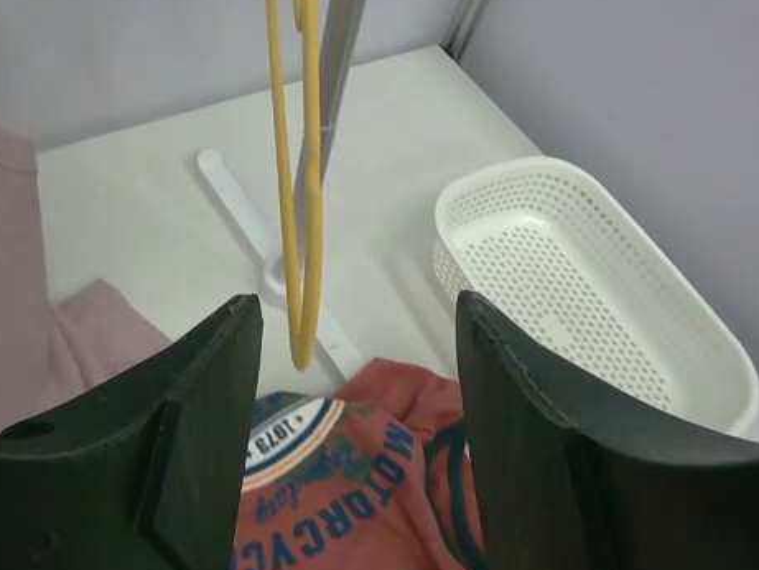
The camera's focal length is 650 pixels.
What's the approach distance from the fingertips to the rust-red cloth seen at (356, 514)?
7.4 centimeters
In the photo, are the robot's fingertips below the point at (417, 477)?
no
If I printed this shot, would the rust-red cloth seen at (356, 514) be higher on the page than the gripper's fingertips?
no
